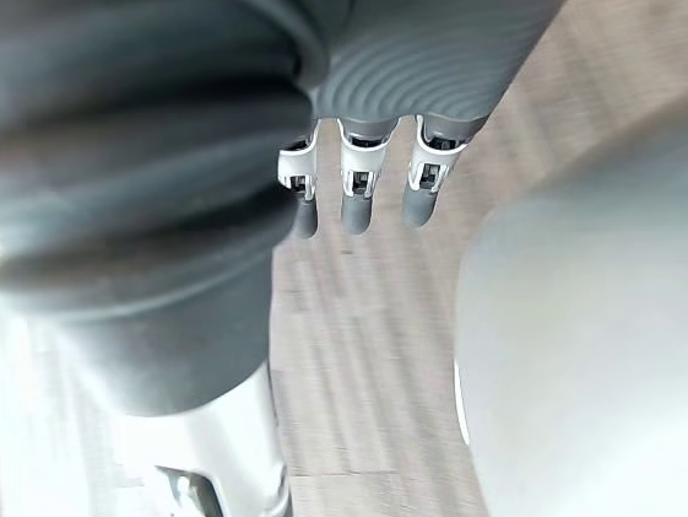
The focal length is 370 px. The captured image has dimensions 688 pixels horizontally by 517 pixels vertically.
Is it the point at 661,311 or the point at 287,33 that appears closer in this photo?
the point at 287,33

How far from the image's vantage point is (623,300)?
84 millimetres

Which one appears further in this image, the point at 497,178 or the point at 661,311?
the point at 497,178

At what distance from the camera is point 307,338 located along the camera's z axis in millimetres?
720

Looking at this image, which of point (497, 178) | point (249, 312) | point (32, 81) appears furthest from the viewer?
point (497, 178)

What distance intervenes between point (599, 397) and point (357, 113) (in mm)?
83

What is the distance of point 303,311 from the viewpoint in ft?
2.39

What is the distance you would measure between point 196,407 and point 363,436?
66.4 cm

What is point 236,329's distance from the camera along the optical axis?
0.206 feet

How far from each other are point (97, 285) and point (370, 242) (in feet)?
2.04

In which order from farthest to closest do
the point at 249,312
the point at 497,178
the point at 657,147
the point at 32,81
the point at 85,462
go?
1. the point at 85,462
2. the point at 497,178
3. the point at 657,147
4. the point at 249,312
5. the point at 32,81

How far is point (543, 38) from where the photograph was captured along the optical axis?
549 millimetres

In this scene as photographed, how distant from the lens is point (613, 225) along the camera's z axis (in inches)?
3.57

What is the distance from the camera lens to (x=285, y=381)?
0.74m

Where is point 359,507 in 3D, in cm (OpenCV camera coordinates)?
(2.8, 43.9, 65.1)

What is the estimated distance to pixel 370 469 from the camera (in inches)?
25.38

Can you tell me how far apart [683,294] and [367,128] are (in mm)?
93

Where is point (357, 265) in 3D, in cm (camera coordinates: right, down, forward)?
(2.4, 1.5, 67.7)

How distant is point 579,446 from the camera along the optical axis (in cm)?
8.5

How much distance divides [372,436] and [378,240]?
34.2 centimetres

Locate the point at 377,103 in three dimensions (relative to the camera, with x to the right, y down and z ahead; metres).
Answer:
(0.007, -0.033, 0.082)

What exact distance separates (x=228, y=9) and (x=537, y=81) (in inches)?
24.49

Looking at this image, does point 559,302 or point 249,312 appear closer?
point 249,312
